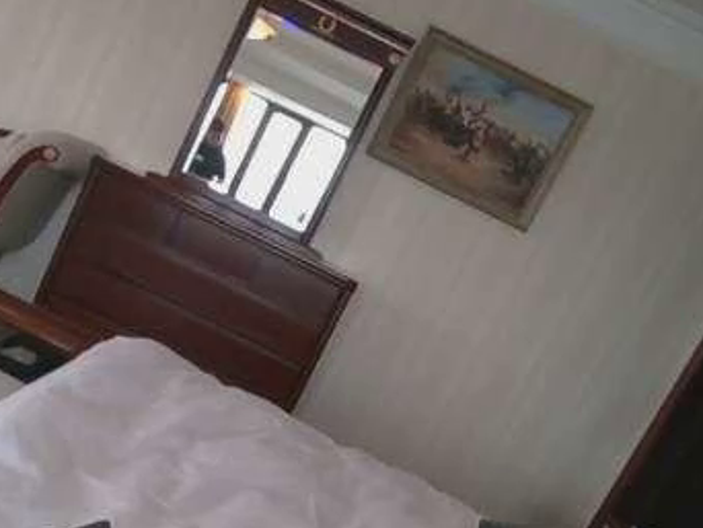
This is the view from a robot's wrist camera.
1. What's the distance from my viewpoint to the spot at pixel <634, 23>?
378.4 centimeters
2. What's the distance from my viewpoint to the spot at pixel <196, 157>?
363.7 centimeters
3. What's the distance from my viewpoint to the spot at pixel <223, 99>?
363.2 centimeters
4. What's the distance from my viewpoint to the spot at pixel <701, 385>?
376.0 centimeters
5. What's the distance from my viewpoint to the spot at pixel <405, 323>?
379.0 centimeters
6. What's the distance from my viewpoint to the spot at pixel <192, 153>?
363.3 centimeters
